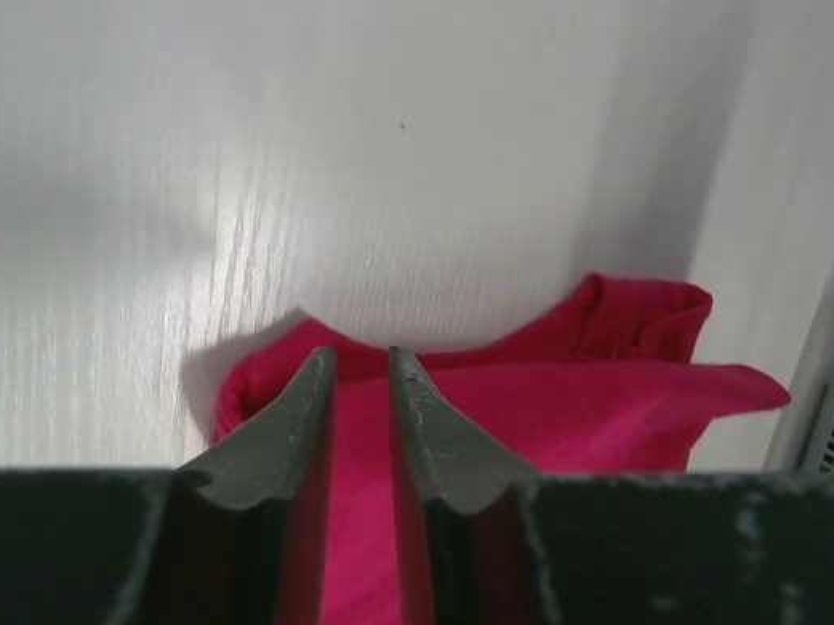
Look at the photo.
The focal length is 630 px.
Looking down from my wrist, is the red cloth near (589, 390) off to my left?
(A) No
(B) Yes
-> A
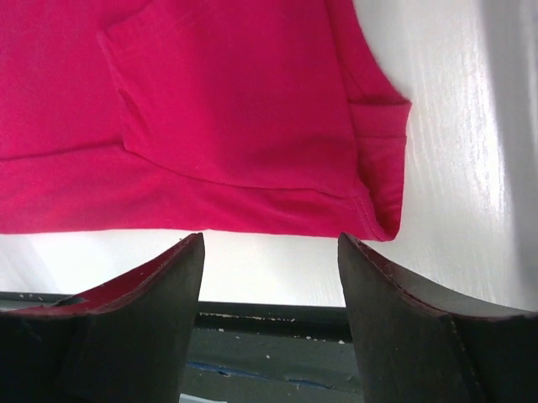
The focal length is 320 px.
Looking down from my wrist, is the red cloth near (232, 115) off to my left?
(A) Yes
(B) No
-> A
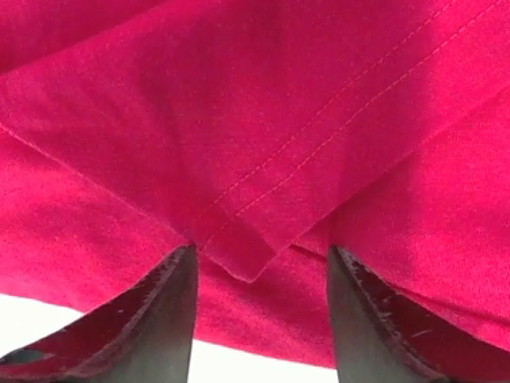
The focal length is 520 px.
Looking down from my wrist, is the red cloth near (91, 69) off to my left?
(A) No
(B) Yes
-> B
